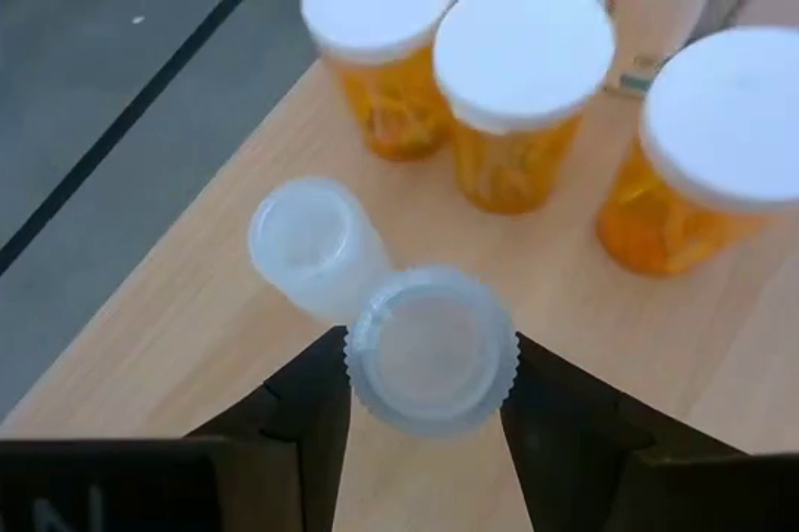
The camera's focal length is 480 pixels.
Which direction along each gripper axis, and how far, to get the fingertips on the pale-blue translucent vial @ 429,350? Round it.
=> Left: 0.00 m, up: 0.01 m, back: 0.02 m
